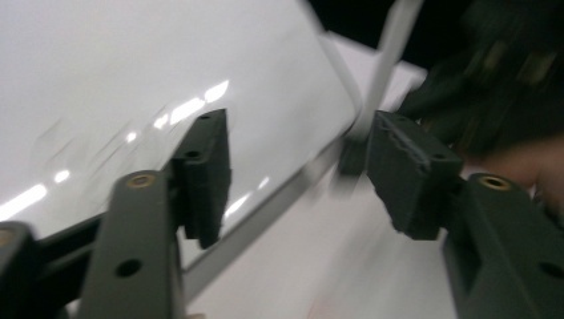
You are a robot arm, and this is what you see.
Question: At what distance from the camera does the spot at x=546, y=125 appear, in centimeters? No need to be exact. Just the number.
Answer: 14

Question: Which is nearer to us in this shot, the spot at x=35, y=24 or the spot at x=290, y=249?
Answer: spot at x=35, y=24

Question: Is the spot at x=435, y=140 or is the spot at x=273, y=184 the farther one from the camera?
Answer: spot at x=273, y=184

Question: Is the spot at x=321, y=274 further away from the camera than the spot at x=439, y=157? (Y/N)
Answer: Y.

